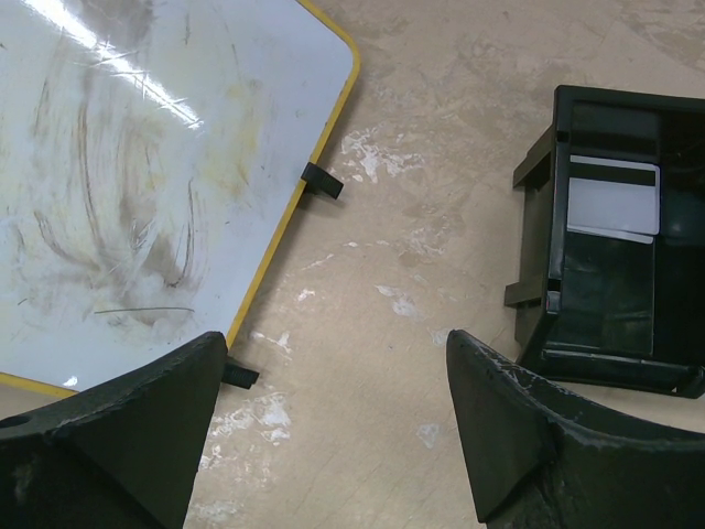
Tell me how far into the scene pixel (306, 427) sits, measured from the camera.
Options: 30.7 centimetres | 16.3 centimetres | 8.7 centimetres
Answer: 30.7 centimetres
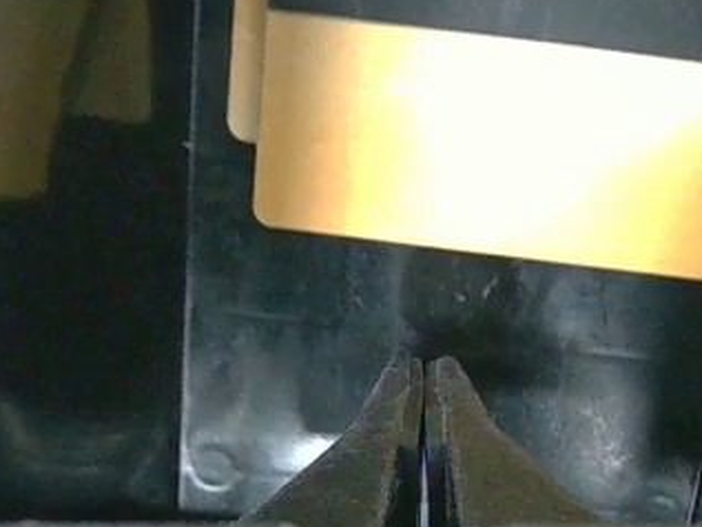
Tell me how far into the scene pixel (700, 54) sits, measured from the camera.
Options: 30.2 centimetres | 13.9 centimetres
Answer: 13.9 centimetres
